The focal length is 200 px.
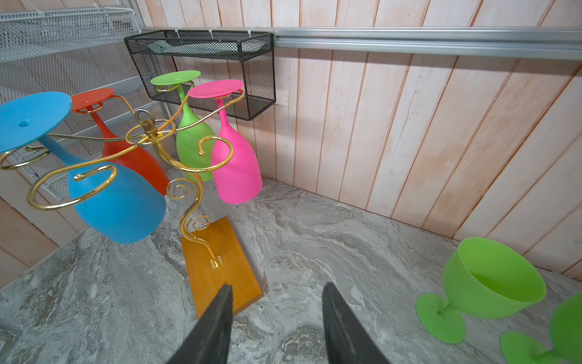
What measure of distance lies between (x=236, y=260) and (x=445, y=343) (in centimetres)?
39.6

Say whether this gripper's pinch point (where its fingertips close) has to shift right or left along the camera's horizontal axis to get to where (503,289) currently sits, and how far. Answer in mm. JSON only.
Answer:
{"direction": "right", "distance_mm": 316}

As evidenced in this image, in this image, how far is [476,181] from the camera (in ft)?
1.357

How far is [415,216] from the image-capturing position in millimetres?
517

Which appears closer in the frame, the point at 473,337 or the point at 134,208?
the point at 134,208

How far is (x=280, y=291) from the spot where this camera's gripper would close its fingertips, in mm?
359

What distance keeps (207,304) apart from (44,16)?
2.177 feet

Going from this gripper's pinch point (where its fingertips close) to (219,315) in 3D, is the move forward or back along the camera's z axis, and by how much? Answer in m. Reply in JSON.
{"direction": "back", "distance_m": 0.021}

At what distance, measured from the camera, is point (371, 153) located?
1.609 feet

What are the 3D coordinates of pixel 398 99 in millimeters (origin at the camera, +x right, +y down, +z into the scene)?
(245, -149, 406)

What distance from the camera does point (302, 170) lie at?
0.618 meters

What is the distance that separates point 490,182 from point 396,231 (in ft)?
0.654

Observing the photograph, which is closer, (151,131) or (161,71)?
(151,131)

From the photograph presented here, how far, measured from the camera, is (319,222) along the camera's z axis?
531mm

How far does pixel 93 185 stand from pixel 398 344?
49.0cm

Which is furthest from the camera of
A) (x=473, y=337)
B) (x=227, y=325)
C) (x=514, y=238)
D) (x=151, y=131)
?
(x=514, y=238)

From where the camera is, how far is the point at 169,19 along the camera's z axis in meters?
0.552

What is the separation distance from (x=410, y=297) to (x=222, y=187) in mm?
406

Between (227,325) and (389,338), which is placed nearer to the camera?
(227,325)

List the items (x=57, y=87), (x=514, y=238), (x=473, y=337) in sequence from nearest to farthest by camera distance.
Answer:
(x=473, y=337) → (x=514, y=238) → (x=57, y=87)

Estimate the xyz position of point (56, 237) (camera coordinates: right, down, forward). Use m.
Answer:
(-0.619, 0.154, 0.569)

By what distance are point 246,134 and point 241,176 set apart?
35.3 cm

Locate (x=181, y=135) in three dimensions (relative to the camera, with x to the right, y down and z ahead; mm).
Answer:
(-165, -71, 353)

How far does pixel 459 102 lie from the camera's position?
1.194ft

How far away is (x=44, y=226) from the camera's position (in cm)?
54.0

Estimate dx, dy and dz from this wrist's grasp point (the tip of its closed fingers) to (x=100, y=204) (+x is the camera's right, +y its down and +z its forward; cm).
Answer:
(-19.4, -2.4, 13.0)

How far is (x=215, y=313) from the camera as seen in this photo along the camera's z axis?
7.4 cm
